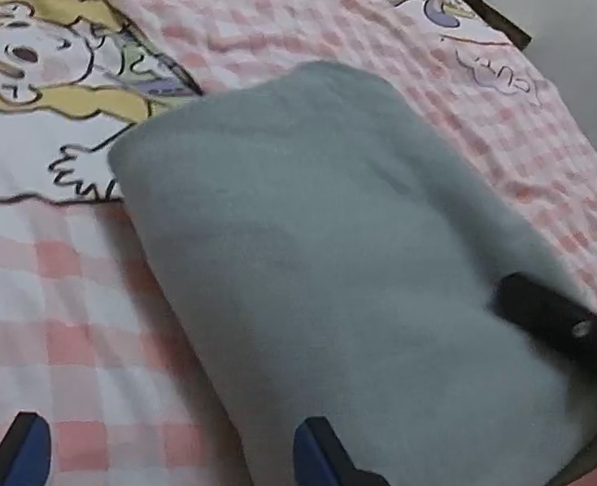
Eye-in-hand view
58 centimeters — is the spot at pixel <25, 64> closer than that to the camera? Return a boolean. true
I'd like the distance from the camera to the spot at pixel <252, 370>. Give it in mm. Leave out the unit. 155
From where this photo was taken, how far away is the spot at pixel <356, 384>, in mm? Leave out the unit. 151
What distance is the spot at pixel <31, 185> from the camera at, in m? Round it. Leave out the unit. 0.18
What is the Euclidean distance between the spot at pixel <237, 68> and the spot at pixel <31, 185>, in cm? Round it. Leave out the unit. 22
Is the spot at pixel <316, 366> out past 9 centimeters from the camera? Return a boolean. true
